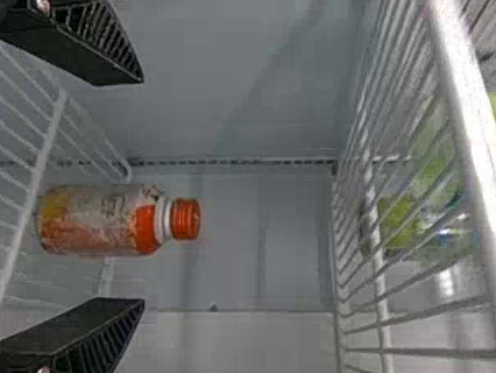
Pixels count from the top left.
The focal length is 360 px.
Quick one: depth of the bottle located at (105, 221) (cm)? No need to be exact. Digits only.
29
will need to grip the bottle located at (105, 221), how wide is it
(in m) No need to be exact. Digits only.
0.06
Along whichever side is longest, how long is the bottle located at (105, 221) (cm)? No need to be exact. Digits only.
13
